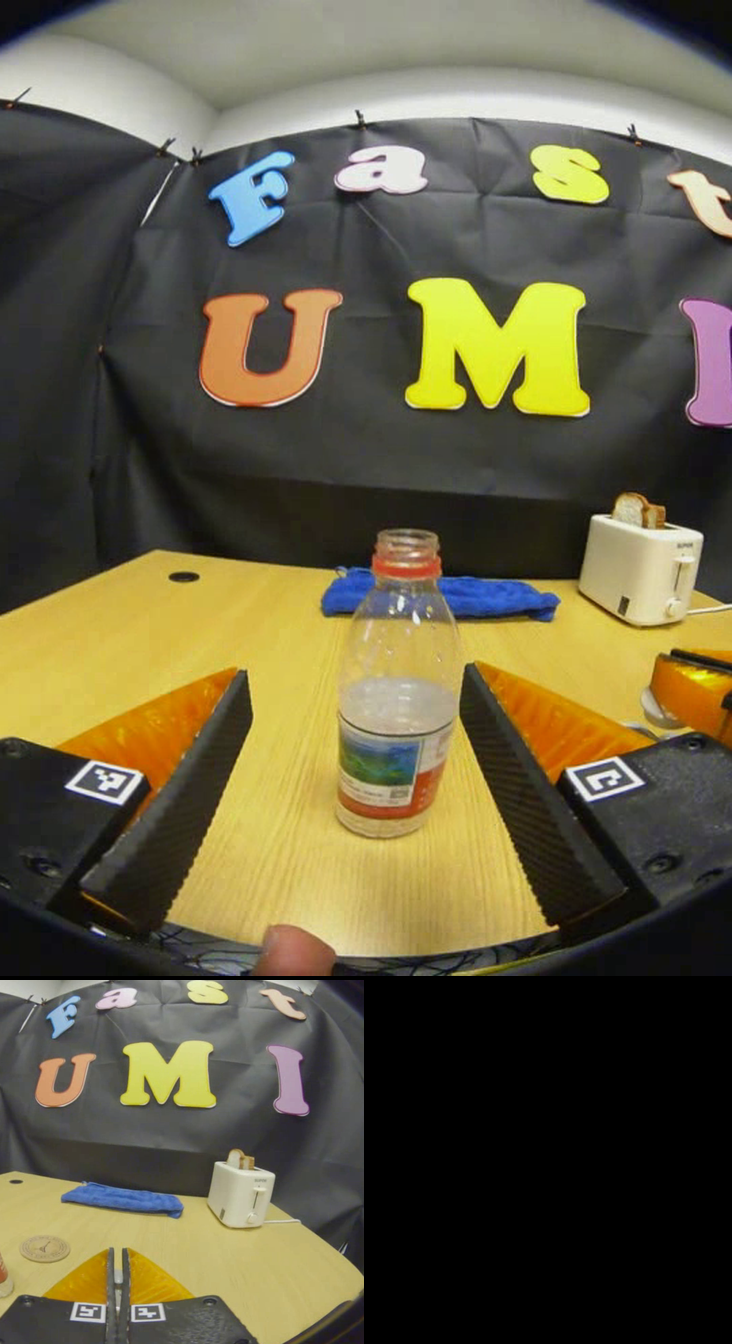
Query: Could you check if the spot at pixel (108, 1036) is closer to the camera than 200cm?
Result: Yes.
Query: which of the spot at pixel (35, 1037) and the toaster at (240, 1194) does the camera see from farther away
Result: The spot at pixel (35, 1037).
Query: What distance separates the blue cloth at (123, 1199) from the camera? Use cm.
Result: Roughly 55.9cm.
